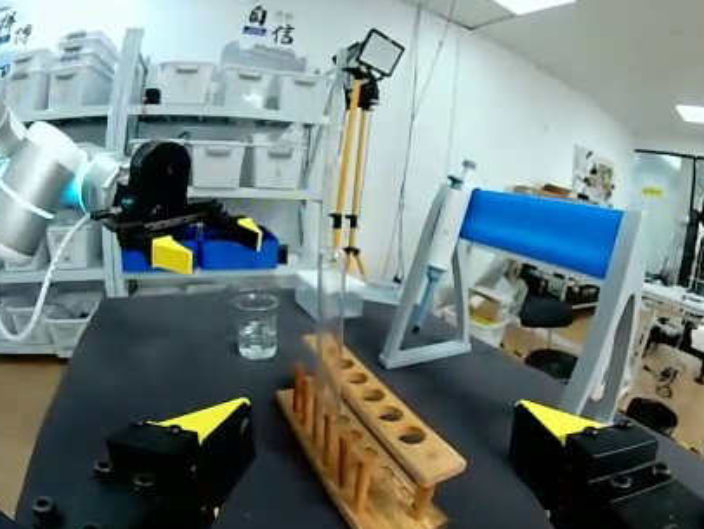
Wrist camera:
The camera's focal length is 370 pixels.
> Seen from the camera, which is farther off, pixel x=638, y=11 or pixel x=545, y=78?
pixel x=545, y=78
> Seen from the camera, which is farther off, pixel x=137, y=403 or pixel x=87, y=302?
pixel x=87, y=302
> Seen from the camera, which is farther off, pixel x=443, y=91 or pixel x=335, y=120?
pixel x=443, y=91
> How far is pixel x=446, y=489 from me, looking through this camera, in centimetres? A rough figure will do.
~28cm
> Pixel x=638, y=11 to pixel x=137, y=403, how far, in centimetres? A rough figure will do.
~327cm
